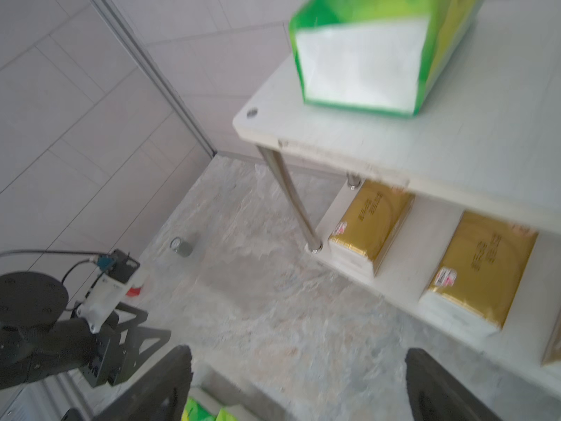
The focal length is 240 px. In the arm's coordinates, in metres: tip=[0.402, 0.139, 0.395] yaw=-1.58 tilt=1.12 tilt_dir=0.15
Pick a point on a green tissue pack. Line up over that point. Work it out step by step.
Green tissue pack: pixel (373, 50)
Where the gripper would land: (367, 395)
Error right in the picture ≈ 0.059 m
Error up in the picture ≈ 0.154 m
Picture right, in the arm's axes = (cos(yaw), sin(yaw)) = (cos(-1.58), sin(-1.58)) = (-0.009, -1.000)
Picture up, in the arm's axes = (-sin(yaw), cos(yaw)) = (1.000, -0.009)
Move = error right × picture right + error up × picture up = 0.059 × (-0.009, -1.000) + 0.154 × (1.000, -0.009) = (0.153, -0.060) m
Target = tip + move = (0.402, 0.139) + (0.153, -0.060) = (0.555, 0.079) m
Length of the move = √(0.153² + (-0.060)²) = 0.164 m
Lined up before moving (within 0.02 m)? 0.164 ≥ 0.02, so no
